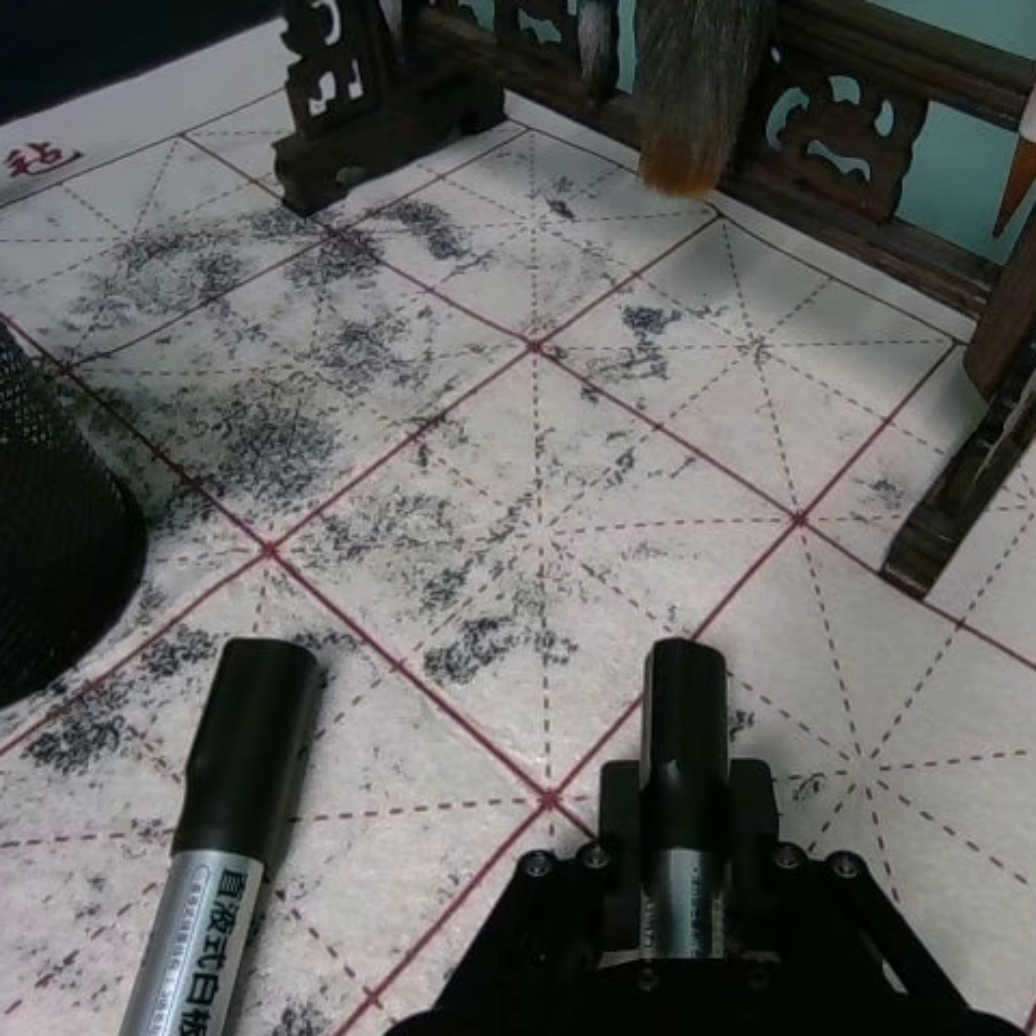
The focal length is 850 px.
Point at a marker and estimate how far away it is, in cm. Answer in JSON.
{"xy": [244, 771], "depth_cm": 16.7}
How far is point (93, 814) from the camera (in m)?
0.18
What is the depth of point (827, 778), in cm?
18.9
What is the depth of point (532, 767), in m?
0.19
